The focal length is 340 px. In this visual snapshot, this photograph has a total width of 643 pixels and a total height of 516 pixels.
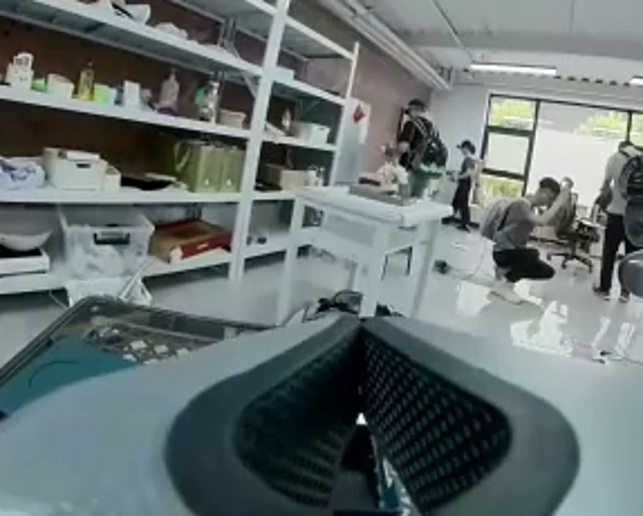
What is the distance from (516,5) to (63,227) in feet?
13.861

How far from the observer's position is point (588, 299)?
2.828m

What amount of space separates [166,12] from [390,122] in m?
3.680

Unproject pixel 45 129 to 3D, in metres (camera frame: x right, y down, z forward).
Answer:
(-1.626, -0.629, 1.603)

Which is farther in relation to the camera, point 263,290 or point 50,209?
point 263,290

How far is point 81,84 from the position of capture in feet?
4.149

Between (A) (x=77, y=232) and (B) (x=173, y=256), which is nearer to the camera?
(A) (x=77, y=232)

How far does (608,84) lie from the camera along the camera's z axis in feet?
13.295

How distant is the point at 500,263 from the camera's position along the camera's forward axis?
2878 mm

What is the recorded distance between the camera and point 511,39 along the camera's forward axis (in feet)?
10.476

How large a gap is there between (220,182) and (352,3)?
226.0 cm

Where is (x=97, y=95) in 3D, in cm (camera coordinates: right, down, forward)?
(-110.5, -70.5, 135.6)

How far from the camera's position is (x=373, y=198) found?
1773 millimetres

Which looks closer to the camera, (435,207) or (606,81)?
(435,207)

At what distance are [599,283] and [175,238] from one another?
413.8 centimetres

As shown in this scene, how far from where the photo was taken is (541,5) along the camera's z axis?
2.364m

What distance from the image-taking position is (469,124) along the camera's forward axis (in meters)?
5.374
